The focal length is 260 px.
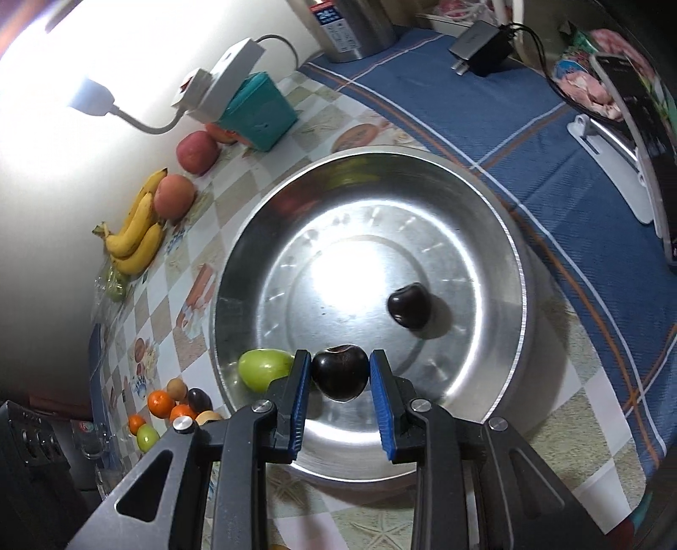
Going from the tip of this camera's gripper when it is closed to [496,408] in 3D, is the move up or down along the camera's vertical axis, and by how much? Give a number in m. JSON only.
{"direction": "down", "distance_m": 0.021}

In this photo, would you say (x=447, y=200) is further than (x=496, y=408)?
Yes

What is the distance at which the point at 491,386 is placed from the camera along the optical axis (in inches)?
4.39

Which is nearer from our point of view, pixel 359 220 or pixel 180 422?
pixel 180 422

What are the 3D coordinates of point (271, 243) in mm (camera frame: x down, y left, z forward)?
(-42, 59, 223)

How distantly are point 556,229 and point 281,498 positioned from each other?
30.1 centimetres

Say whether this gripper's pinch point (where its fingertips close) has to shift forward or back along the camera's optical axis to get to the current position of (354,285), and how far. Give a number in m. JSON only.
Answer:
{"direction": "forward", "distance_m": 0.060}

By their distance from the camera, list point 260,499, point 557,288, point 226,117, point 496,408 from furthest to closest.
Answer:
point 226,117
point 557,288
point 496,408
point 260,499

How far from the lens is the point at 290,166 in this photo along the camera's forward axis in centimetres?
25.8

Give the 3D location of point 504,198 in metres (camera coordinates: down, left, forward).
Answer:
(-0.067, -0.121, 0.150)

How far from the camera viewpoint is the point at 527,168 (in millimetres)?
144

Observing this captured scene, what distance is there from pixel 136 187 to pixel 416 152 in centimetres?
52.5

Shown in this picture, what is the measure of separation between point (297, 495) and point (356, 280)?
0.183m

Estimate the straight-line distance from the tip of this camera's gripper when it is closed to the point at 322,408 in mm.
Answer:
68

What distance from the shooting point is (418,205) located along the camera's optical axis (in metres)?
0.175

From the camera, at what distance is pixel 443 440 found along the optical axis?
0.061 m

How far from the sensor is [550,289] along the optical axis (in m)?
0.123

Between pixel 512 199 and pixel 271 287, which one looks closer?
pixel 512 199

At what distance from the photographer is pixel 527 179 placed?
14.3 cm

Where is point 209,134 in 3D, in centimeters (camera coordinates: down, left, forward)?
(-25.3, 20.6, 32.7)

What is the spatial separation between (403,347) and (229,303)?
0.148 m

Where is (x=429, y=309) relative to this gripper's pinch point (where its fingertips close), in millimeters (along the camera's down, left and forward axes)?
(-26, -53, 16)

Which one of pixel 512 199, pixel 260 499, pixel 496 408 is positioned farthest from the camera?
pixel 512 199

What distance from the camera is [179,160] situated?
1.092ft

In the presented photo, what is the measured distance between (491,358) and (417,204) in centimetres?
11.7

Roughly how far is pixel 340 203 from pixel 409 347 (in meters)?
0.126

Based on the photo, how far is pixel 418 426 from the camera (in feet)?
0.242
